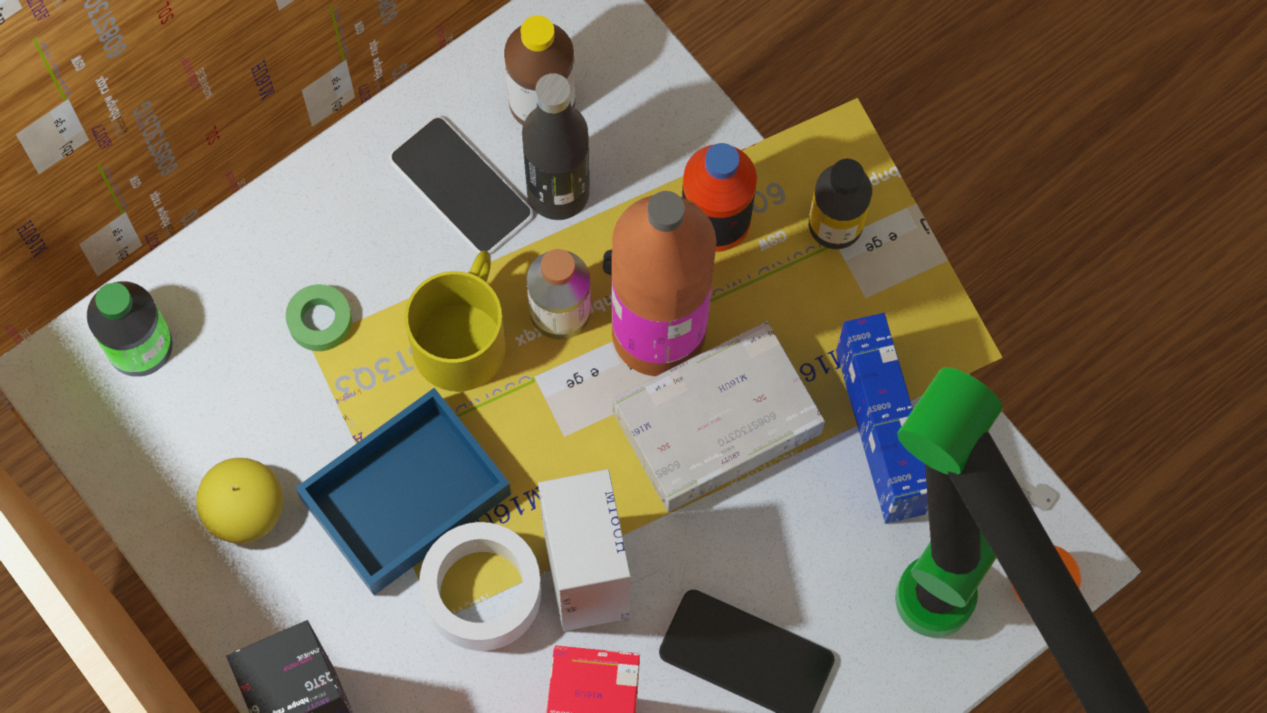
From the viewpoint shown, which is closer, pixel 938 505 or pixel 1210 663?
pixel 938 505

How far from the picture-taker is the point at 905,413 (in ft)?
7.117

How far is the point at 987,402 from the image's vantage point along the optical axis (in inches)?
69.37

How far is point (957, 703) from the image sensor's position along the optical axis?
7.130ft

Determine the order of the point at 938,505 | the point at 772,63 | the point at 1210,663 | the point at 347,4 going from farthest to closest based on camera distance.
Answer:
1. the point at 772,63
2. the point at 1210,663
3. the point at 347,4
4. the point at 938,505

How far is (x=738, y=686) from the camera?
2168mm

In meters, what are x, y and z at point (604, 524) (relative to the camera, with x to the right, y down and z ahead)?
(-0.025, 0.141, 2.051)

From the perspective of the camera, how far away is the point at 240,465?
85.40 inches

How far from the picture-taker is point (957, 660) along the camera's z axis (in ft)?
7.170

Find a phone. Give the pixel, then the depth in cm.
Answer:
(746,654), 217.7 cm

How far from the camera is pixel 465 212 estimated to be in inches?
90.87

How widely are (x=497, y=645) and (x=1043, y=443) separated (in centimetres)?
122.2

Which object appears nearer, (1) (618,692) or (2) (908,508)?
(1) (618,692)

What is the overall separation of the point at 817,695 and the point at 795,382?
0.283 metres

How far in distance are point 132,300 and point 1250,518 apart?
63.56 inches

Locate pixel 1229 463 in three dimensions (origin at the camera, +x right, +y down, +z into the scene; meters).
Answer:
(0.778, 0.140, 3.186)

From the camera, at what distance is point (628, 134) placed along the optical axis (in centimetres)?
234.4

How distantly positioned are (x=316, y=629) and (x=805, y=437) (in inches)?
18.71
